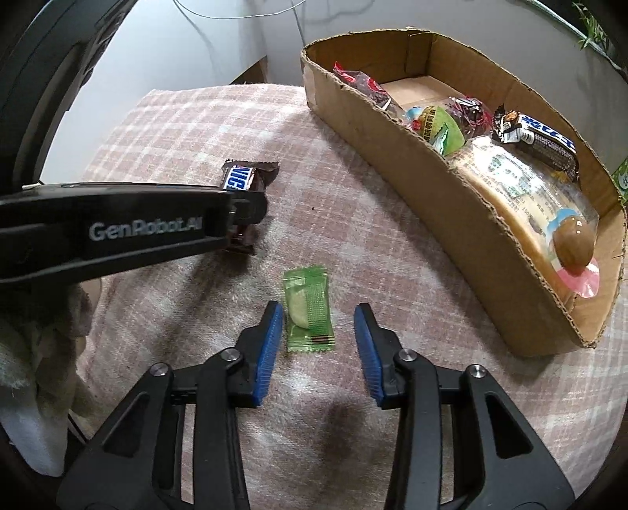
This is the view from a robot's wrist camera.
which one is more distant the surface at x=167, y=273 or the green candy seen at x=307, y=309
surface at x=167, y=273
which one closer to camera, the surface at x=485, y=309 or the surface at x=156, y=110?
surface at x=485, y=309
Is the surface at x=332, y=123 farther from the camera than the surface at x=320, y=339, or is it the other way around?
surface at x=332, y=123
The surface at x=493, y=288 is how far from the camera? Answer in centimeters. Digits only.
9.6
Along the viewing direction, how far away is the surface at x=180, y=377? Answer in centimeters. Digits only.
6.4
